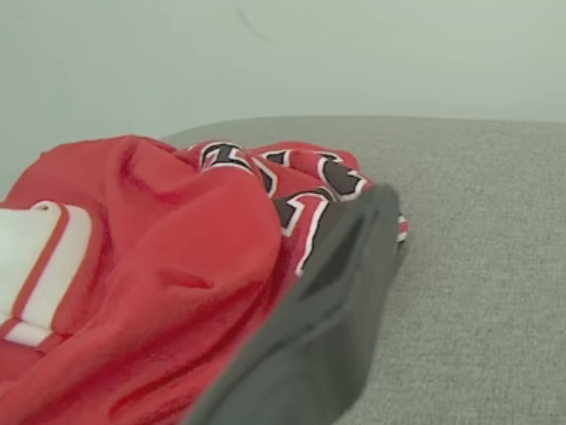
depth separation the spot at (223, 169) to the spot at (161, 13) - 14.2 inches.
which nearer the spot at (321, 46) vs the spot at (258, 178) - The spot at (258, 178).
line length the spot at (258, 178) to the spot at (32, 243) - 3.4 inches.
how much farther the spot at (123, 49) is than the spot at (32, 243) - 15.5 inches.
the spot at (234, 325) depth from viewpoint - 10.3 inches.
3D dist the spot at (321, 46) to the spot at (161, 13) - 5.7 inches.
3D distance between the spot at (234, 325) and the spot at (223, 169) - 3.1 inches.
